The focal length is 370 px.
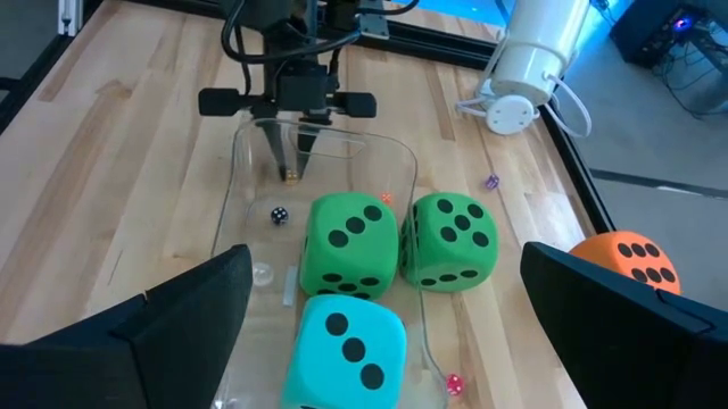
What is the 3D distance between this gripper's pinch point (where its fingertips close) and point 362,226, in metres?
0.21

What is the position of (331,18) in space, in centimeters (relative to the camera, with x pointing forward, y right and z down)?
(39.1, -3.2, -19.7)

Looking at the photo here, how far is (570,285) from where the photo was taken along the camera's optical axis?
8.6 centimetres

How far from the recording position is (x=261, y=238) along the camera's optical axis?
0.39 metres

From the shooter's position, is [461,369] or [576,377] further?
[461,369]

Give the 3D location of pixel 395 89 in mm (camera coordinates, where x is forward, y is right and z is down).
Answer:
(594, 54, -185)

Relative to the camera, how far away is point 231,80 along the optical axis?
51.6 cm

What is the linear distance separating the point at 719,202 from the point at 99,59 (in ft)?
10.05

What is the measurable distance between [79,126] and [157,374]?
462mm

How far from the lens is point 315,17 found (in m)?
0.35

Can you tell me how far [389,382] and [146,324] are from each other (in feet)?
0.73

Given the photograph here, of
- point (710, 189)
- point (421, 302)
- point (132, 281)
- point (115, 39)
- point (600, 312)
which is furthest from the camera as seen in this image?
point (710, 189)

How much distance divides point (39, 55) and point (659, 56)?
13.082ft

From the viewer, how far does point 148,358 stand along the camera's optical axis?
0.06 metres

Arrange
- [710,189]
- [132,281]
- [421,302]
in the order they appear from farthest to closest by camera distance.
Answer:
[710,189] → [421,302] → [132,281]

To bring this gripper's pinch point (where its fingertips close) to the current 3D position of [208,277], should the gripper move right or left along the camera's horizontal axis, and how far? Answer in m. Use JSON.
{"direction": "left", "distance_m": 0.045}

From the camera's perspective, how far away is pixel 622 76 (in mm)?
2931

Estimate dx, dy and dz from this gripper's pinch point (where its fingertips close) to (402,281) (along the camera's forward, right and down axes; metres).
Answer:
(0.286, 0.033, 0.063)

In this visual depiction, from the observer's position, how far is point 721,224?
2102mm

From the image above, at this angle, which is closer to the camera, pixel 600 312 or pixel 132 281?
pixel 600 312

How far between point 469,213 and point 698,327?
0.31 m

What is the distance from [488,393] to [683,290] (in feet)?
6.53

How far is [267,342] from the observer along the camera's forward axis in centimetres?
33.0

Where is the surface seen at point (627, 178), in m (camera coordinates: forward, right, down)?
(2.155, 1.559, -0.150)

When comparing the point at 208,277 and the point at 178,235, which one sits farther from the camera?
the point at 178,235

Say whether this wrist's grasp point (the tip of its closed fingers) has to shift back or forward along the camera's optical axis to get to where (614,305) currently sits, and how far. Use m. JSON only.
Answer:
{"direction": "back", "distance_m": 0.035}

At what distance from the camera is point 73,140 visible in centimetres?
40.1
